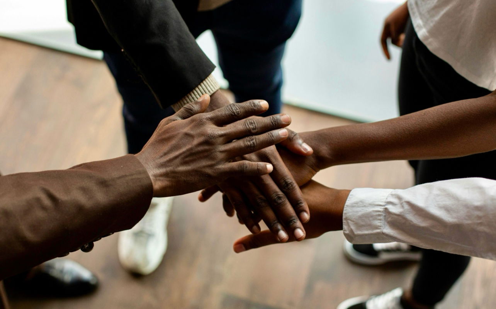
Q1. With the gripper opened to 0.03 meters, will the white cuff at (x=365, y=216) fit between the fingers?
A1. No

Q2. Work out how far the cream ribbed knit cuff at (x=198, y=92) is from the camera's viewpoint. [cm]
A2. 122.7 centimeters

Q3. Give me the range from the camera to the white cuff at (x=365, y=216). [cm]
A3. 112.5 centimeters

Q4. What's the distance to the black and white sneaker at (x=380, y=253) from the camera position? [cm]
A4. 161.1 centimeters

